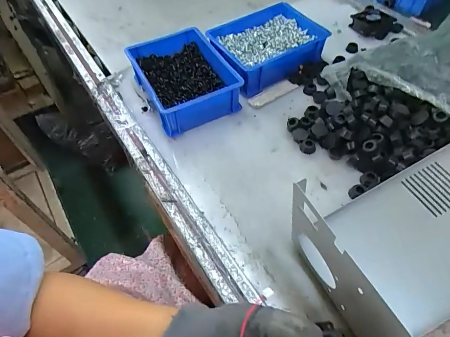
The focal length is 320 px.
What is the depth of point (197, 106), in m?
0.53
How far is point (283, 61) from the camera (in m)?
0.59
